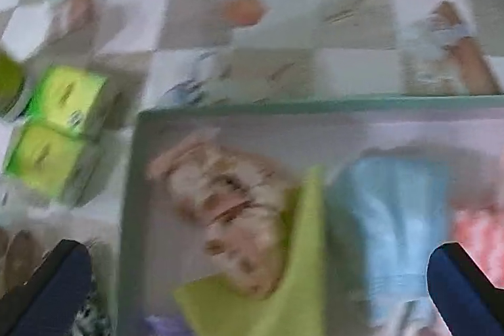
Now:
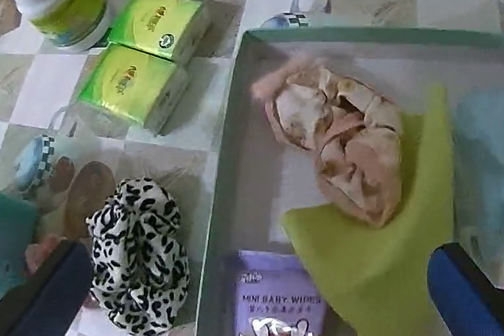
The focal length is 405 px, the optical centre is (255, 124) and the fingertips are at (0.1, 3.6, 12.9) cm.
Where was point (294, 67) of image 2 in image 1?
[185, 147]
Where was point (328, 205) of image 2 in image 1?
[215, 279]
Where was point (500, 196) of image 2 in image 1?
[383, 263]
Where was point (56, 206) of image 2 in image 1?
out of view
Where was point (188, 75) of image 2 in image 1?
[98, 149]
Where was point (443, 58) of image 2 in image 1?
[333, 123]
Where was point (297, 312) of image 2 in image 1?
out of view
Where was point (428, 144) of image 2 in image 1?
[302, 223]
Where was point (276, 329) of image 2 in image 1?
out of view
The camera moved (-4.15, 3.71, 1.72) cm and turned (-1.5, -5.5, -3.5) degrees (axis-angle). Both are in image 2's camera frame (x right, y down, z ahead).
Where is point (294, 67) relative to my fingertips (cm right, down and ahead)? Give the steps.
In image 1: (185, 147)
Lens distortion: small
With the camera's turn undone = (185, 147) rotated by (1.5, 5.5, 3.5) degrees = (224, 133)
Parallax in x = 224 - 294 = -70 px
Pixels from centre = 224 - 255 = -31 px
Depth = (focal length * move right - pixels from centre * move ahead) / parallax = (405 * (-4.15) - (-31) * 1.72) / (-70) = (-1680.75 - (-53.32)) / (-70) = -1627.43 / (-70) = 23.2 cm
Right of the camera = (x - centre x) * depth / focal length = (294 - 255) * 23.2 / 405 = 2.2 cm
Down from the camera = (y - centre y) * depth / focal length = (67 - 124) * 23.2 / 405 = -3.3 cm
From the fingertips = (right, down, depth) - fingertips = (2.2, -3.3, 23.2) - (0.1, 3.6, 12.9) = (2.1, -6.9, 10.3) cm
If I closed now, would that point be between the fingertips? no
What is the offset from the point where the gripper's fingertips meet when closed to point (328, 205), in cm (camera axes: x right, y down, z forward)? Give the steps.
In image 1: (215, 279)
Lens distortion: small
With the camera's turn undone = (215, 279) rotated by (1.5, 5.5, 3.5) degrees = (245, 265)
Parallax in x = 245 - 328 = -83 px
Pixels from centre = 245 - 255 = -10 px
Depth = (focal length * move right - pixels from centre * move ahead) / parallax = (405 * (-4.15) - (-10) * 1.72) / (-83) = (-1680.75 - (-17.2)) / (-83) = -1663.55 / (-83) = 20.0 cm
Right of the camera = (x - centre x) * depth / focal length = (328 - 255) * 20.0 / 405 = 3.6 cm
Down from the camera = (y - centre y) * depth / focal length = (205 - 124) * 20.0 / 405 = 4.0 cm
From the fingertips = (right, down, depth) - fingertips = (3.6, 4.0, 20.0) - (0.1, 3.6, 12.9) = (3.5, 0.4, 7.1) cm
If I closed now, would that point be between the fingertips? no
